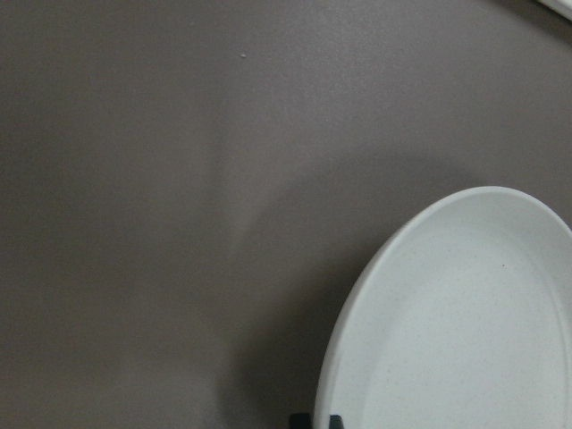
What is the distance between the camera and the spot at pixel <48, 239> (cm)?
16
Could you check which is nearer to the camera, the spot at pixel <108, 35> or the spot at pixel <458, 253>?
spot at pixel <108, 35>
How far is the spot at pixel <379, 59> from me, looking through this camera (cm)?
21
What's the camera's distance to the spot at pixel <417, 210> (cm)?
22
